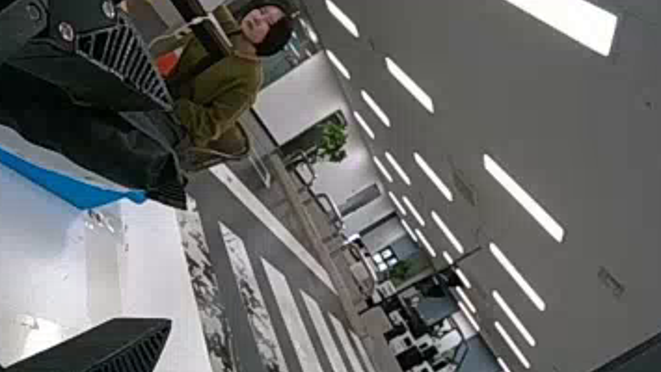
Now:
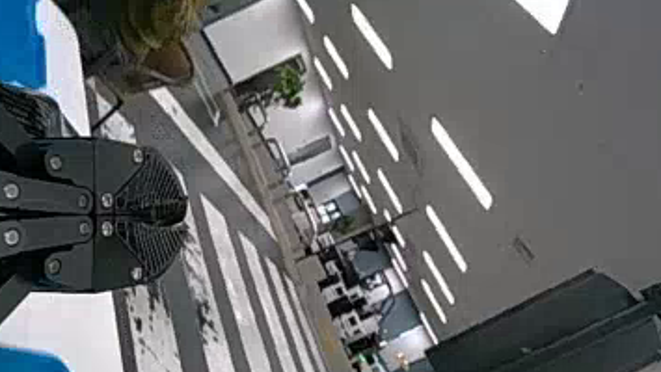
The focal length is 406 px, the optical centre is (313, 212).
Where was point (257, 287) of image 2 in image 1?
[325, 346]
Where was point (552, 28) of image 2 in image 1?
[603, 50]
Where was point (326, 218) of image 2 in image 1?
[383, 265]
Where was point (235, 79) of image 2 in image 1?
[280, 140]
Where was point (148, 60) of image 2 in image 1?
[210, 144]
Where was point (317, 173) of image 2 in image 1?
[369, 222]
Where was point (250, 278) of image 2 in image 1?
[316, 337]
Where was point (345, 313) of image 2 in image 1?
[416, 365]
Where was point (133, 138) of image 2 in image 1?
[195, 212]
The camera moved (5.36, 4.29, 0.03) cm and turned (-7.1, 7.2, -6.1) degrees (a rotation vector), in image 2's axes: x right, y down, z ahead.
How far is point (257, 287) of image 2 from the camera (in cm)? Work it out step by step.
Match in image 1: (325, 346)
Lens distortion: small
Corrected for the turn = (325, 346) rotated by (7.1, -7.2, 6.1) degrees = (263, 291)
Shift in x = 263 - 257 = 6 px, too small to triangulate
Estimated depth ≈ 442.2 cm
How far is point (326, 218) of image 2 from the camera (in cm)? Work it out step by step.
Match in image 1: (383, 265)
Lens distortion: small
Corrected for the turn = (383, 265) rotated by (7.1, -7.2, 6.1) degrees = (328, 218)
Shift in x = 328 - 326 = 2 px, too small to triangulate
Estimated depth ≈ 894.8 cm
